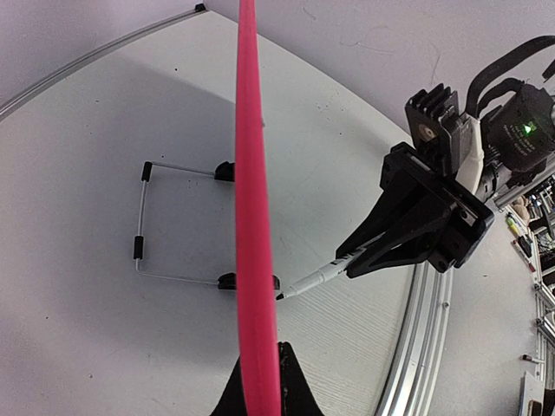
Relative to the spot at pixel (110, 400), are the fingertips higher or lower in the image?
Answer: higher
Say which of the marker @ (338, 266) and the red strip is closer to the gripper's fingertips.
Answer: the red strip
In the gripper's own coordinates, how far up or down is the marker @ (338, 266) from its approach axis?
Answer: 0.034 m down
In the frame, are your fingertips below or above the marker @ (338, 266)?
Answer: below
